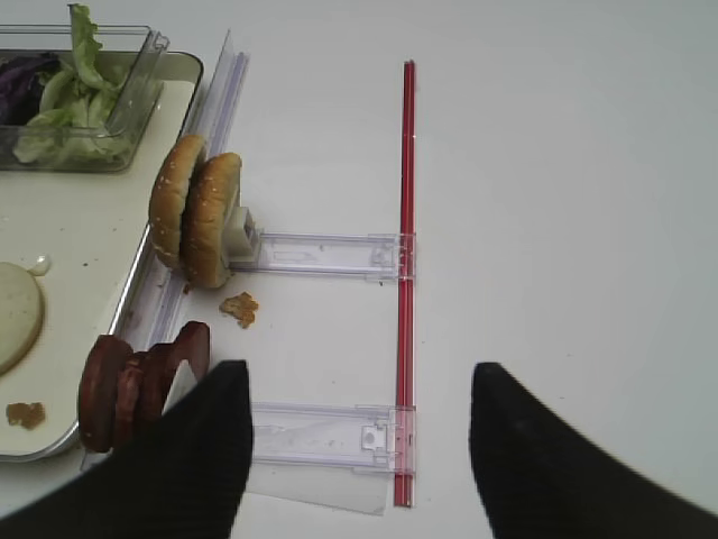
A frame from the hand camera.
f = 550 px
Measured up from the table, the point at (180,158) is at 9.4cm.
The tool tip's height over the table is 21.4cm.
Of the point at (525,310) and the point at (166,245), the point at (525,310) is lower.
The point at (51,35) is 4.5cm above the table.
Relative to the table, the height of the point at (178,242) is 6.4cm.
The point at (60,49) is 3.6cm above the table.
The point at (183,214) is 7.1cm above the table.
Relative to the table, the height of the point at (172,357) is 5.2cm.
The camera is 33.0cm above the table.
